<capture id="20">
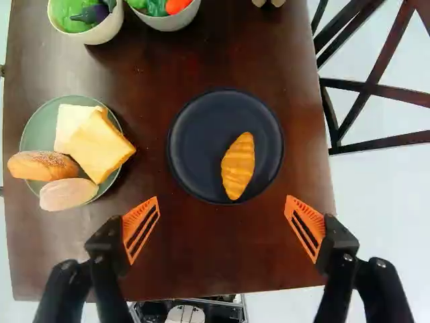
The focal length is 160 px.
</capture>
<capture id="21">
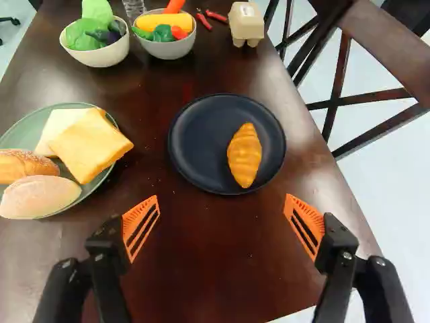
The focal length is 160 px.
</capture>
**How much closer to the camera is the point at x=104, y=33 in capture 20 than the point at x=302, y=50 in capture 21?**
22.2 cm

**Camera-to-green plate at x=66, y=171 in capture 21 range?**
30.7 cm

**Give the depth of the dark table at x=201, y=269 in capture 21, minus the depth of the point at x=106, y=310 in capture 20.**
18.7 cm

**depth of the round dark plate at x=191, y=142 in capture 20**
36.6 cm

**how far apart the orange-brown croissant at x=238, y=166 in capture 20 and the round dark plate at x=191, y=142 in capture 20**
12.7 cm

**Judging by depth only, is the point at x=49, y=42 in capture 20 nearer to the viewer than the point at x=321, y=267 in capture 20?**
no

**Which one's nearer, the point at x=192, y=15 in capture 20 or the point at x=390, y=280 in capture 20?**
the point at x=390, y=280 in capture 20

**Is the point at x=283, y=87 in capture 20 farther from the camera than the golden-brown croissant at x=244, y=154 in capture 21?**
yes

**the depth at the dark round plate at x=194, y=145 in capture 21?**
35.2 cm

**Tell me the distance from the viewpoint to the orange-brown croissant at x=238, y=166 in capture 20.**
32.0 cm

